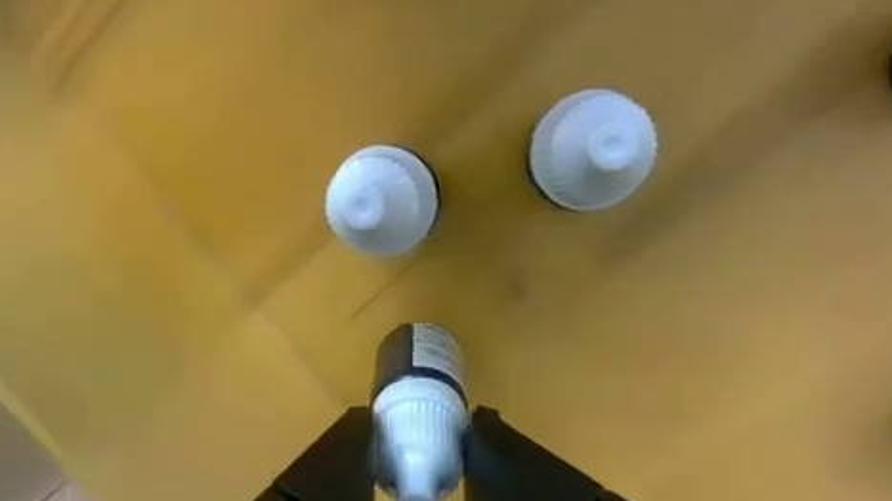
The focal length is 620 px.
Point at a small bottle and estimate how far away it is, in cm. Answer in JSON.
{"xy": [419, 402], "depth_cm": 10.2}
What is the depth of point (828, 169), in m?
0.115
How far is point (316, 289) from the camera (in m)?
0.138
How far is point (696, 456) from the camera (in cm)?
13.2
